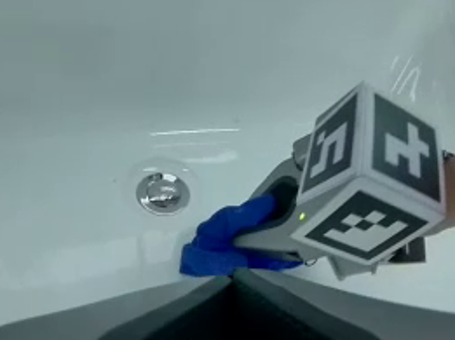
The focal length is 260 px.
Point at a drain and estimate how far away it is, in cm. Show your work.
Pixel: (162, 194)
Opposite edges: (136, 193), (189, 193)
Size in the image = 189 - 136 = 53 px
Physical size: about 6.4 cm
Distance = focal length * physical size / size in the image = 260 * 6.4 / 53 = 31.4 cm
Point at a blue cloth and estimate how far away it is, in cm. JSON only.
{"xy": [213, 253], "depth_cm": 24.4}
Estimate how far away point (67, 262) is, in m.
0.221
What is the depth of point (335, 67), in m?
0.461
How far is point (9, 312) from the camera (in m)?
0.175
